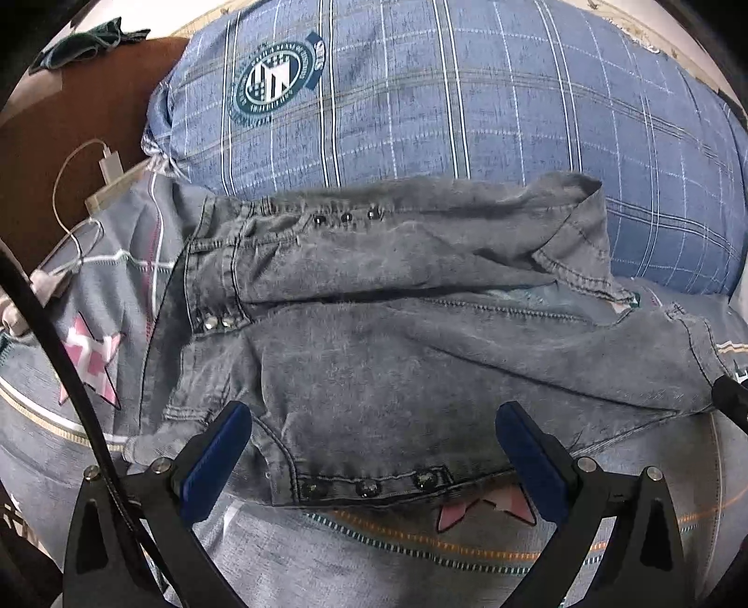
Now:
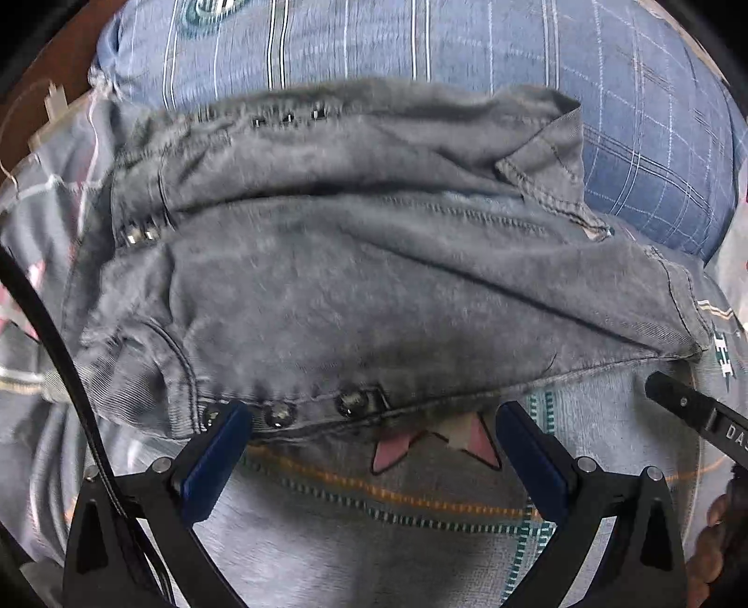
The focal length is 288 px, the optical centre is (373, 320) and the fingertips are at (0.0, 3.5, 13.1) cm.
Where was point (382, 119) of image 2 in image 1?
[430, 218]
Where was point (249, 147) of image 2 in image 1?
[315, 248]
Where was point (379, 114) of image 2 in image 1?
[428, 214]
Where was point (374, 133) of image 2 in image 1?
[426, 239]
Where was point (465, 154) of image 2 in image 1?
[505, 251]
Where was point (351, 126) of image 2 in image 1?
[406, 232]
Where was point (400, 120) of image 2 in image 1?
[446, 219]
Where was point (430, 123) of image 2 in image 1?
[472, 221]
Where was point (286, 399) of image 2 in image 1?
[372, 477]
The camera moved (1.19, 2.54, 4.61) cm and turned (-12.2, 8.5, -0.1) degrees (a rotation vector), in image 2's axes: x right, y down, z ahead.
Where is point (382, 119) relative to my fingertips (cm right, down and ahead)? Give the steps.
Match in image 1: (430, 218)
Lens distortion: too large to triangulate
Depth ≈ 23.8 cm
Right of the camera ≈ 0.9 cm
Down from the camera ≈ -20.2 cm
Offset = (right, down, depth) - fingertips = (0.9, -20.2, 23.8) - (0.0, 3.5, 13.1) = (0.9, -23.7, 10.7) cm
Between the fingers? no
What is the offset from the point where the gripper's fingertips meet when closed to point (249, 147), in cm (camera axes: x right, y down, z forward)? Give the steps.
Match in image 1: (315, 248)
Lens distortion: too large to triangulate
Depth ≈ 23.2 cm
Right of the camera ≈ -12.5 cm
Down from the camera ≈ -17.4 cm
Offset = (right, down, depth) - fingertips = (-12.5, -17.4, 23.2) - (0.0, 3.5, 13.1) = (-12.5, -20.9, 10.1) cm
Between the fingers? no
